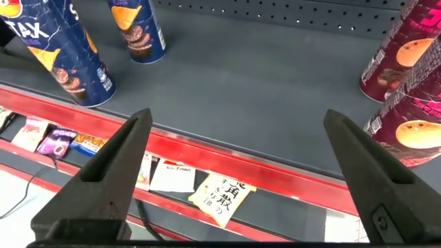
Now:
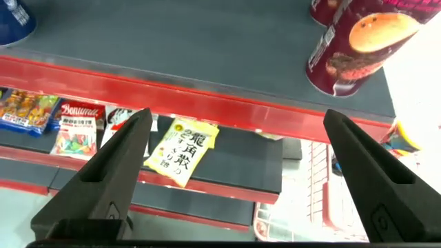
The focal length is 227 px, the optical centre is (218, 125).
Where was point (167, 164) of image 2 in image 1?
[210, 203]
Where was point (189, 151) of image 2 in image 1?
[232, 192]
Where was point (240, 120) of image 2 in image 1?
[281, 187]
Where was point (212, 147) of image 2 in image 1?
[254, 190]
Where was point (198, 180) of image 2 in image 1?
[237, 222]
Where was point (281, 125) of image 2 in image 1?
[320, 196]
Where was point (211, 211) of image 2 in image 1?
out of view
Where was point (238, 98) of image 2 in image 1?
[280, 169]
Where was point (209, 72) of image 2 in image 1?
[255, 142]
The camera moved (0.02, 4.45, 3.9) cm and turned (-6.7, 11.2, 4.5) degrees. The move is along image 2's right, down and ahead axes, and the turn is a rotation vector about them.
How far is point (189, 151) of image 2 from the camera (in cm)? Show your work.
Match in image 1: (232, 192)
Lens distortion: small
Without the rotation = (232, 192) rotated by (6.7, -11.2, -4.5) degrees = (192, 165)
Disparity in y = 165 - 151 = 14 px
Pixels from centre = 165 - 125 = 40 px
Depth = (focal length * move down - pixels from centre * move ahead) / disparity = (227 * 4.45 - 40 * 3.9) / 14 = (1010.15 - 156) / 14 = 854.15 / 14 = 61.0 cm
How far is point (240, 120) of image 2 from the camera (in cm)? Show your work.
Match in image 1: (281, 187)
Lens distortion: small
Without the rotation = (281, 187) rotated by (6.7, -11.2, -4.5) degrees = (238, 154)
Disparity in y = 154 - 120 = 34 px
Pixels from centre = 154 - 125 = 29 px
Depth = (focal length * move down - pixels from centre * move ahead) / disparity = (227 * 4.45 - 29 * 3.9) / 34 = (1010.15 - 113.1) / 34 = 897.05 / 34 = 26.4 cm
